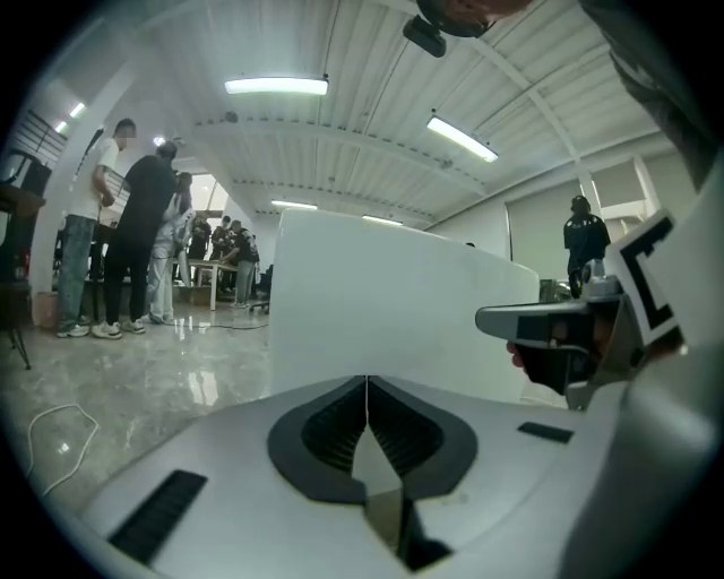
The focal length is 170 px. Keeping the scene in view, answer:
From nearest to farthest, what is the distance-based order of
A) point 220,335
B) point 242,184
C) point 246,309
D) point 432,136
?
point 220,335 → point 432,136 → point 246,309 → point 242,184

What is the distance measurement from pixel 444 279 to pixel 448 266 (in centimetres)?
2.5

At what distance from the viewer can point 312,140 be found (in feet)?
7.660

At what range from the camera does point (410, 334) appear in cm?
24.6

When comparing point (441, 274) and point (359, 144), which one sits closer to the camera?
point (441, 274)

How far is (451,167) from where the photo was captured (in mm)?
2658

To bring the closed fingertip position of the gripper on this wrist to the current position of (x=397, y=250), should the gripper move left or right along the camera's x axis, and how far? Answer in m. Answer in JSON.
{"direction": "right", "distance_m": 0.039}

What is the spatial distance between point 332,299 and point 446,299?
0.180m

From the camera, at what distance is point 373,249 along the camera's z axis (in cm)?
23.2

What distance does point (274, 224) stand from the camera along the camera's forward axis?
4.654 m

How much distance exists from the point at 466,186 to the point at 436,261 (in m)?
3.773

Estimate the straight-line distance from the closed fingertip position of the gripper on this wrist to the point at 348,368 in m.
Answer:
0.130

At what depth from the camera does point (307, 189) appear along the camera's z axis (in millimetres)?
3890

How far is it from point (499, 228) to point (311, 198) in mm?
4444

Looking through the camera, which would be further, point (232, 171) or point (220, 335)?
point (232, 171)

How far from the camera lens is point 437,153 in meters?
2.380

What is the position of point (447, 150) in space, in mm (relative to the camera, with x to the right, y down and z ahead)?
(1396, -2340, 2271)

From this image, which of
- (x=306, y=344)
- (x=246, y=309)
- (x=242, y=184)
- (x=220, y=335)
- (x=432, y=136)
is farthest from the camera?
(x=242, y=184)

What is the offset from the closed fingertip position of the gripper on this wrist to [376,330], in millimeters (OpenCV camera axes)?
(7, 5, 122)

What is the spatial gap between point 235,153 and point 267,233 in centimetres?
252.9

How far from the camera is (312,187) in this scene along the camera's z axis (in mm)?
3805

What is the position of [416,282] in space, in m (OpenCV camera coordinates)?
(0.077, -0.009, 0.248)

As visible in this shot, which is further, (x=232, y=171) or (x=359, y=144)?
(x=232, y=171)

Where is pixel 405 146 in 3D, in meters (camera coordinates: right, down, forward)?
(0.683, -2.406, 2.360)

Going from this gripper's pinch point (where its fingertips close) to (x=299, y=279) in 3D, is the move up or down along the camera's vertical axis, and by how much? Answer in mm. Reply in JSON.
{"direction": "up", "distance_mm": 64}

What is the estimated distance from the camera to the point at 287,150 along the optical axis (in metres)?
2.536

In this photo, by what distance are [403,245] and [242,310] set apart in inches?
124.42
